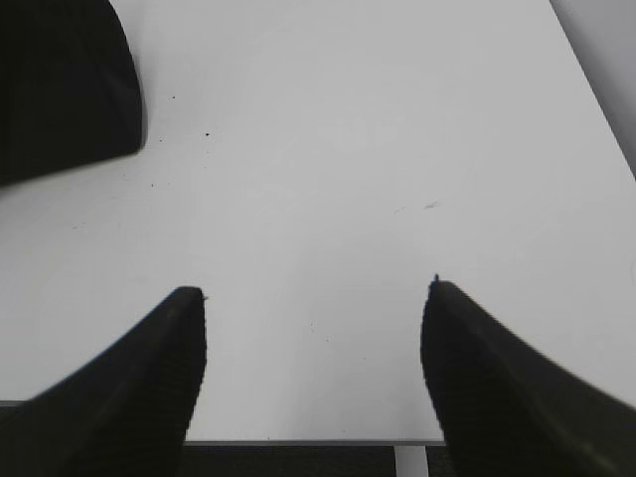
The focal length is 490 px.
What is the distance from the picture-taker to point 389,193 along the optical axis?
0.396 m

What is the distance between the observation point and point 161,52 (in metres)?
0.497

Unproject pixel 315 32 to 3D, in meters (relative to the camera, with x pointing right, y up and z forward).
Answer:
(-0.005, 0.195, 0.507)

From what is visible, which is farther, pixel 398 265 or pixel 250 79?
pixel 250 79

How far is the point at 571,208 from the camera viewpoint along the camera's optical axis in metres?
0.383

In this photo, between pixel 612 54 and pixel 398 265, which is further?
pixel 612 54

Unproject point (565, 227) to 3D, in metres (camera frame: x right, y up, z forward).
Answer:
(0.187, -0.005, 0.375)

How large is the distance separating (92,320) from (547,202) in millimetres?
351

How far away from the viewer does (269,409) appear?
1.016ft

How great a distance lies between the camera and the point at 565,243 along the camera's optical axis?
0.367m

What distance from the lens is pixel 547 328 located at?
33.3 centimetres

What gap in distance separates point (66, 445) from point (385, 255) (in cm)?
31.5

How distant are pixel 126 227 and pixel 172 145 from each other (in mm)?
86

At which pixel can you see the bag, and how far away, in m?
[61, 79], 0.384 m

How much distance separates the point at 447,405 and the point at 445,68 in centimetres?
42.3

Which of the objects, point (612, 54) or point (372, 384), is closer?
point (372, 384)

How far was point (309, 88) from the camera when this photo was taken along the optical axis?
46.3 cm

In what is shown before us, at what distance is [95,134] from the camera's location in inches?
16.29
